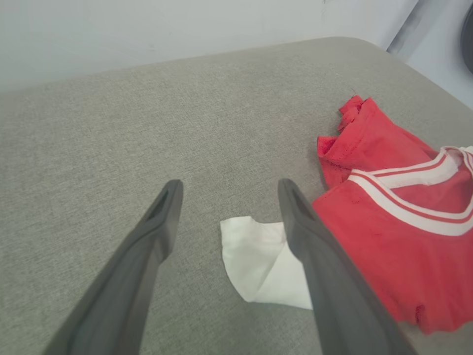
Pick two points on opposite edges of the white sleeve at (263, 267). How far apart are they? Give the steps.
Actual span ≈ 6.0 cm
Opposite edges: (251, 217), (272, 302)
Span in pixels = √((272 - 251)² + (302 - 217)²) = 88 px
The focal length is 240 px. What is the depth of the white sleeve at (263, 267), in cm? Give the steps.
Distance from the camera = focal length · actual span / span in pixels = 240 · 6.0 / 88 = 16.4 cm
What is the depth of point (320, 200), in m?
0.180
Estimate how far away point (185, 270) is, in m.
0.169
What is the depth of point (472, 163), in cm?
23.6
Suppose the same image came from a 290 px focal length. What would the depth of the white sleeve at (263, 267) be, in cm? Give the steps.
Distance from the camera = focal length · actual span / span in pixels = 290 · 6.0 / 88 = 19.8 cm
